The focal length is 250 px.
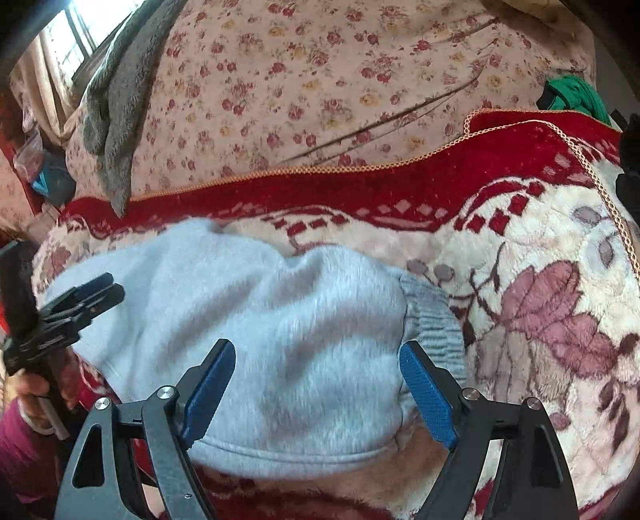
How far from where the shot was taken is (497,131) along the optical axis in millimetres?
220

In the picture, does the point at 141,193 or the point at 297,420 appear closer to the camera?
the point at 297,420

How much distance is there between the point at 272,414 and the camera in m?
0.12

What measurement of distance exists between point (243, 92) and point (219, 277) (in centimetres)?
35.8

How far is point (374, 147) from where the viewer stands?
0.34 m

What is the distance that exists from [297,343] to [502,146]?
332mm

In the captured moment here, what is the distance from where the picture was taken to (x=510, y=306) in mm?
174

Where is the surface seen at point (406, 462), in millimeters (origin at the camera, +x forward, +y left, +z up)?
(148, -74, -154)

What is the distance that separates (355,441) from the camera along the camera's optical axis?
0.356 ft

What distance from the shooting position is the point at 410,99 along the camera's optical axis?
0.928 ft

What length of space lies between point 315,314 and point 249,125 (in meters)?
0.38

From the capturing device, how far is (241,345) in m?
0.17

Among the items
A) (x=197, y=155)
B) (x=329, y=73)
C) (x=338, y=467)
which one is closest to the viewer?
(x=338, y=467)

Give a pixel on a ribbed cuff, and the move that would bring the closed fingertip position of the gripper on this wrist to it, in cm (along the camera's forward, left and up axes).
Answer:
(432,320), offset (2.5, -7.9, 0.5)

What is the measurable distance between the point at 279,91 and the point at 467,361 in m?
0.47

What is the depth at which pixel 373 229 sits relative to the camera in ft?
0.97

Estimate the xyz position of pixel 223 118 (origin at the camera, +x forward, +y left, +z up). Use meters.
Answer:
(0.368, 0.175, 0.294)

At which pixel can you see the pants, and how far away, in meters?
[280, 320], 0.166 meters

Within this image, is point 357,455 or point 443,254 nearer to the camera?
point 357,455
